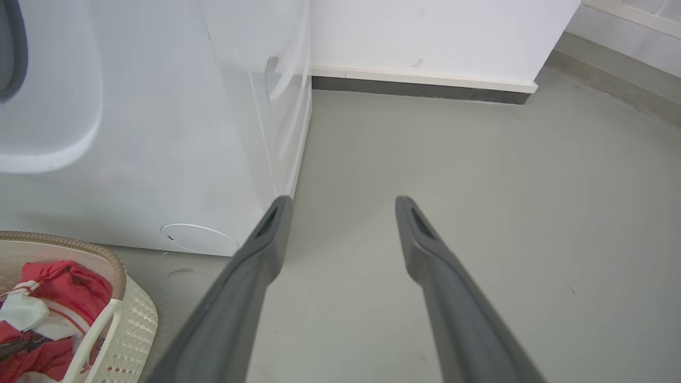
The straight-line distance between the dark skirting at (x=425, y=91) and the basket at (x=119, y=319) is 87 centimetres.
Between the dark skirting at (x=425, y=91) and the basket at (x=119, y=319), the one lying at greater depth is the dark skirting.
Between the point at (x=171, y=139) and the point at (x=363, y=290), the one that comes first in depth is the point at (x=171, y=139).
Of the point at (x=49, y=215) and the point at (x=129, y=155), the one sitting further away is the point at (x=49, y=215).
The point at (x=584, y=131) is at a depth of 76 centimetres.
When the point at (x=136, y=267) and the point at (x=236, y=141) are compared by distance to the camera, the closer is the point at (x=236, y=141).
